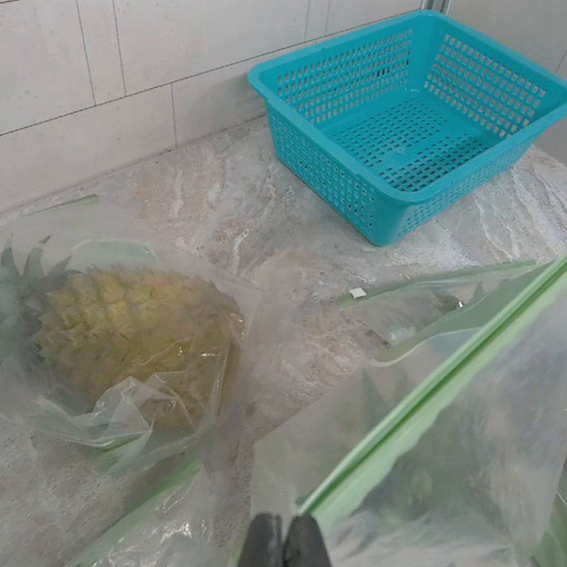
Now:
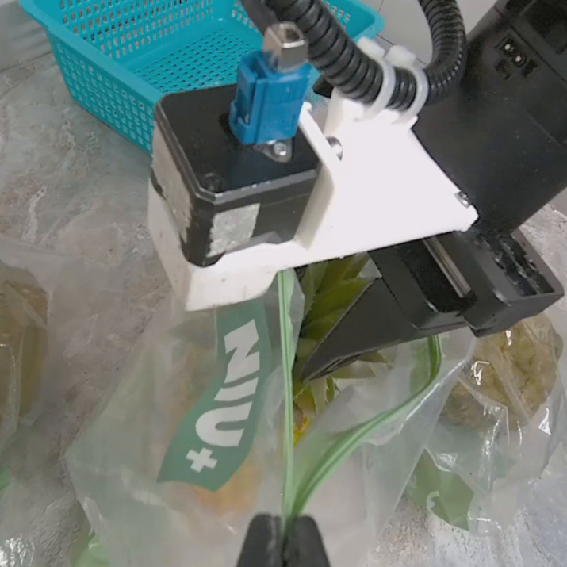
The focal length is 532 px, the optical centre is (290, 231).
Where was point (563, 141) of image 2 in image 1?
moved
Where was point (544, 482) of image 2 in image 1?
out of view
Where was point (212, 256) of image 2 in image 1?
moved
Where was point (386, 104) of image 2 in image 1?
moved
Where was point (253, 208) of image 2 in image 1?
moved
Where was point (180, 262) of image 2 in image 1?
moved
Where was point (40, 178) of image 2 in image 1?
[245, 221]
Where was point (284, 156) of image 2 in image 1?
moved
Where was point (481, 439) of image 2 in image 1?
out of view
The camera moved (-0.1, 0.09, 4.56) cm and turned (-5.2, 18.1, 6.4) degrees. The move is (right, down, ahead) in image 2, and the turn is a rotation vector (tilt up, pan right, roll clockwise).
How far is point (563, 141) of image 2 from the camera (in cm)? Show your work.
In image 1: it moved, so can't triangulate
Estimated depth: about 15.7 cm
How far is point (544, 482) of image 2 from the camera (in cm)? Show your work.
In image 1: out of view, so can't triangulate
Estimated depth: about 43.6 cm
